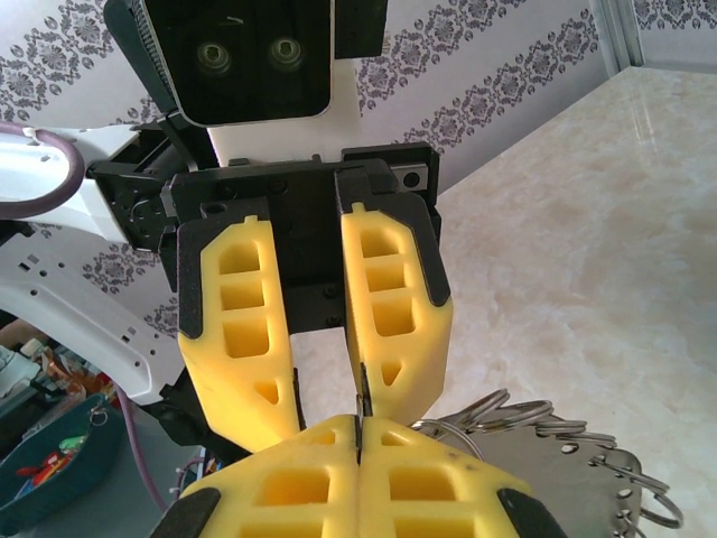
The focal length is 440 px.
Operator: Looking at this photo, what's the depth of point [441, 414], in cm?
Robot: 42.8
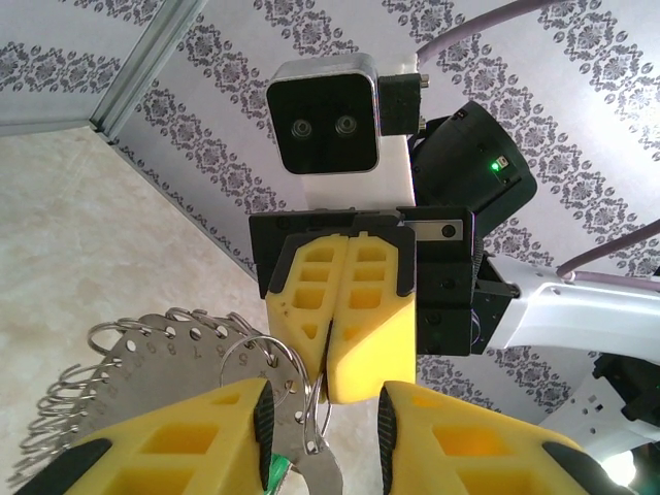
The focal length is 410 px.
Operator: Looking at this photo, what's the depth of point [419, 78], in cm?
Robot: 15.6
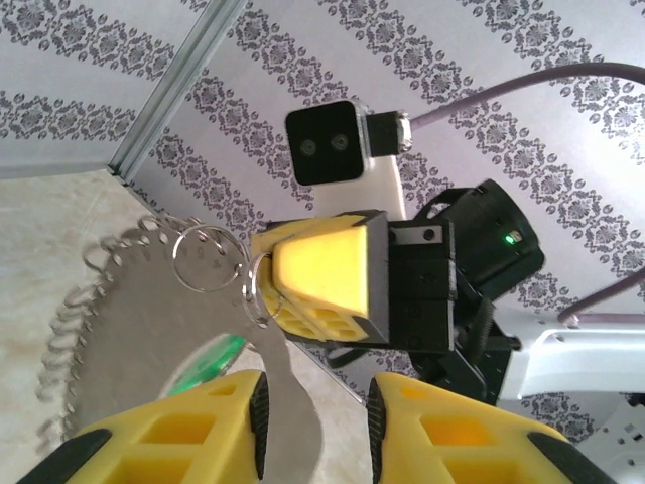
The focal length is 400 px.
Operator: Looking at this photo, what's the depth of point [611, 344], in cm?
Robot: 29.0
